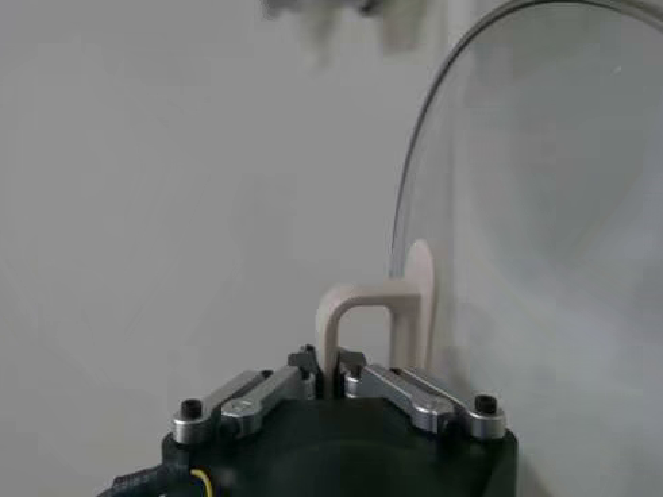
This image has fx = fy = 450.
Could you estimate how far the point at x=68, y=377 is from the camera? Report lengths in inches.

25.1 in from the camera.

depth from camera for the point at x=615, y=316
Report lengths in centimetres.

Close to 30.8 cm.

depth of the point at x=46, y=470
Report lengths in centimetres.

66.8 cm from the camera.

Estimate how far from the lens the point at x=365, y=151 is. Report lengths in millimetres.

That's 604 mm.

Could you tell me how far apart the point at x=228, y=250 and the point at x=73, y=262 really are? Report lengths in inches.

Approximately 8.8 in.

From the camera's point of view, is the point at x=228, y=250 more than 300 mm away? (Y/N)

Y

